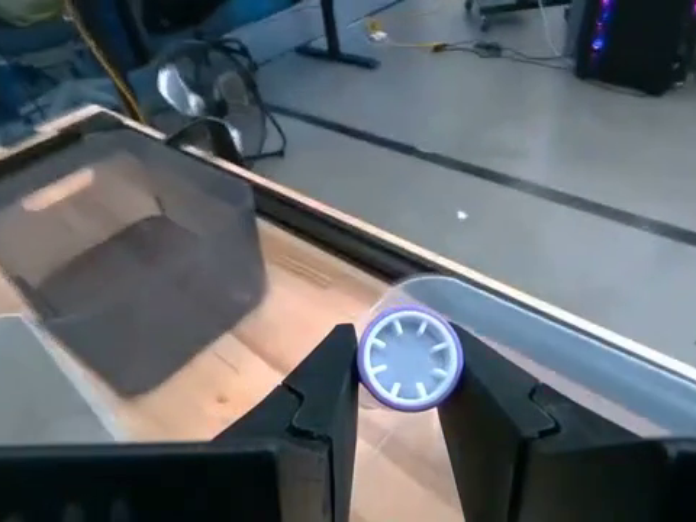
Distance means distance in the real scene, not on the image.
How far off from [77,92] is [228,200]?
3202 millimetres

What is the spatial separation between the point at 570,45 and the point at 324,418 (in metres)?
3.047

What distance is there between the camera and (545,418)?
6.2 cm

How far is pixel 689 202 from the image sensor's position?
1.551 metres

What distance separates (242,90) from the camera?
208.8 centimetres

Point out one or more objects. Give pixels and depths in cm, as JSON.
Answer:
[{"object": "purple marker", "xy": [412, 357], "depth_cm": 8.5}]

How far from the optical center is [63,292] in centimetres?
36.6

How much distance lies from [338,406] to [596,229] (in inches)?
65.88

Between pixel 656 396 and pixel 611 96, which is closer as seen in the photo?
pixel 656 396

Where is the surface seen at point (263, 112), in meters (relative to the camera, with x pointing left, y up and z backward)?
(0.392, 0.688, -2.184)

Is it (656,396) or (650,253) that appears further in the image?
(650,253)

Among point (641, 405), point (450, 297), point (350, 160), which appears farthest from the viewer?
point (350, 160)

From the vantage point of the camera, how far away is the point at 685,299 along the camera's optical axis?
125.9cm

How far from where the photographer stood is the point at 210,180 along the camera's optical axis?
32.4 centimetres

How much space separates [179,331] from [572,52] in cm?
288.7

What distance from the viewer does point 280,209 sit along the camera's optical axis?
38.9cm

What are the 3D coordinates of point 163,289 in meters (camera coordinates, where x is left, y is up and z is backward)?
(0.101, -0.016, -0.259)

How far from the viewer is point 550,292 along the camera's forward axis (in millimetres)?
1358
